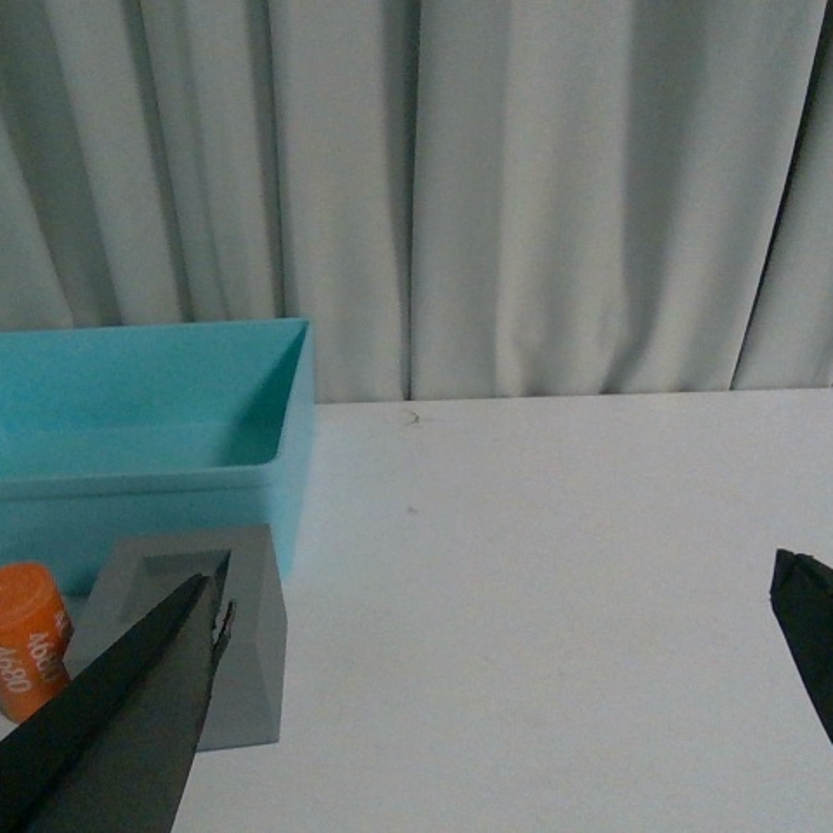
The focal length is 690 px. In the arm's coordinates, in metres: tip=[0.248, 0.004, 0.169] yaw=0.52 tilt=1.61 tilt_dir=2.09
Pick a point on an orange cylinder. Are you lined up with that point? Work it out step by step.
Orange cylinder: at (13, 615)
Spot straight below the gripper: below the picture
Error right in the picture ≈ -0.216 m
Error up in the picture ≈ 0.185 m
Picture right, in the arm's axes = (cos(yaw), sin(yaw)) = (cos(0.52), sin(0.52)) = (0.868, 0.497)
Picture up, in the arm's axes = (-sin(yaw), cos(yaw)) = (-0.497, 0.868)
Move = error right × picture right + error up × picture up = -0.216 × (0.868, 0.497) + 0.185 × (-0.497, 0.868) = (-0.279, 0.053) m
New position = tip + move = (0.248, 0.004) + (-0.279, 0.053) = (-0.031, 0.057) m
Length of the move = √((-0.279)² + 0.053²) = 0.284 m
Lined up (within 0.02 m)? 0.284 ≥ 0.02, so no
